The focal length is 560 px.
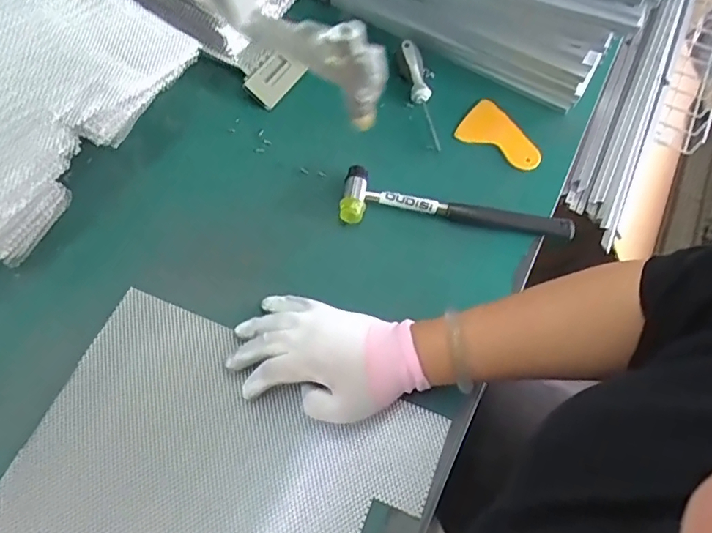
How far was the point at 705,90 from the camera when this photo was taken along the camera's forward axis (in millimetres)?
933

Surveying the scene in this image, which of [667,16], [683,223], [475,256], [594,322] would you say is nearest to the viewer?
[594,322]

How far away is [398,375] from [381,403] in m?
0.029

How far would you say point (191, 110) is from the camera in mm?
644

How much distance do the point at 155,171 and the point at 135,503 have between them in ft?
1.129

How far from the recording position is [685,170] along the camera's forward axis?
1010 millimetres

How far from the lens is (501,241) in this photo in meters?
0.592

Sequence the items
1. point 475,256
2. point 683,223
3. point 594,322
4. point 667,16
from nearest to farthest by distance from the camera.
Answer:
point 594,322 → point 475,256 → point 667,16 → point 683,223

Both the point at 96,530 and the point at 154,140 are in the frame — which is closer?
the point at 96,530

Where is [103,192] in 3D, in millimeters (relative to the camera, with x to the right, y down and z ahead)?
(-272, -79, 600)

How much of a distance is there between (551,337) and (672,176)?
0.708 meters

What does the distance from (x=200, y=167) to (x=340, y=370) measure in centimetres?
30.4

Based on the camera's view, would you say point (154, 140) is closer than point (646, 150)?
Yes

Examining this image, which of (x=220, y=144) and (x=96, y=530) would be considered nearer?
(x=96, y=530)

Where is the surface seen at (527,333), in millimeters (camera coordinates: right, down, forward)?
(136, 53, 442)

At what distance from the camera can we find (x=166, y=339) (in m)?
0.523

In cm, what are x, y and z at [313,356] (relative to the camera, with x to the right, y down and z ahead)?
(-3.6, 7.6, 46.8)

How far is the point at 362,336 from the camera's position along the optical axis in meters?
0.486

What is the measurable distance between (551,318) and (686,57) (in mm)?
775

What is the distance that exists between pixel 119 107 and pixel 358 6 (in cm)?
32.6

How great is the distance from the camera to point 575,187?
81.1 centimetres

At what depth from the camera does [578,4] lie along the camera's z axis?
0.551m

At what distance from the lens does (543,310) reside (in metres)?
0.438
